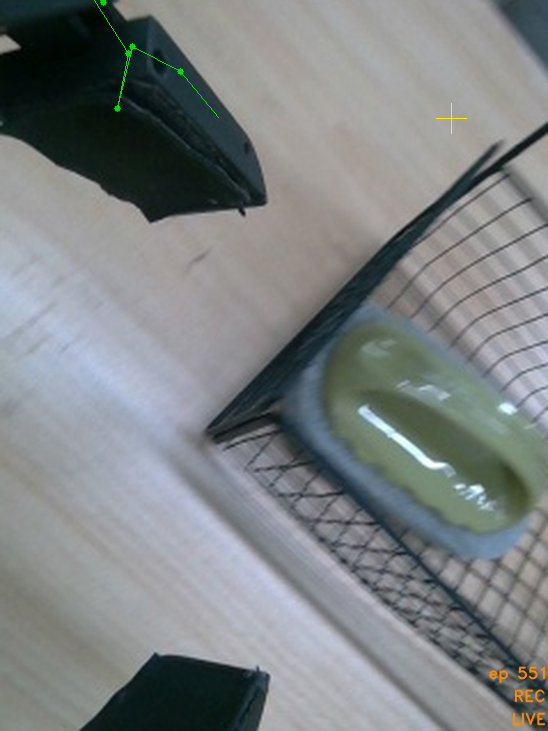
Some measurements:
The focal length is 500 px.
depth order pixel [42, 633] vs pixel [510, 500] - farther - pixel [510, 500]
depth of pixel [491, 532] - 22.0 centimeters
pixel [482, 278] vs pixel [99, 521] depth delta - 9.9 centimeters
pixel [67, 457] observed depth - 18.9 centimeters
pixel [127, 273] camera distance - 21.4 centimeters
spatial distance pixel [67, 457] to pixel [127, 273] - 8.0 centimeters
